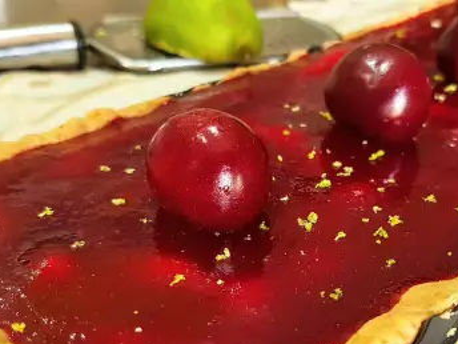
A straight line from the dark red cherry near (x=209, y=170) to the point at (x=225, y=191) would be 0.5 cm long.
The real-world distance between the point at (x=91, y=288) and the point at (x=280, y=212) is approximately 4.0 cm.
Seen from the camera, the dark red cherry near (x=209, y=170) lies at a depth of 20.9 cm.
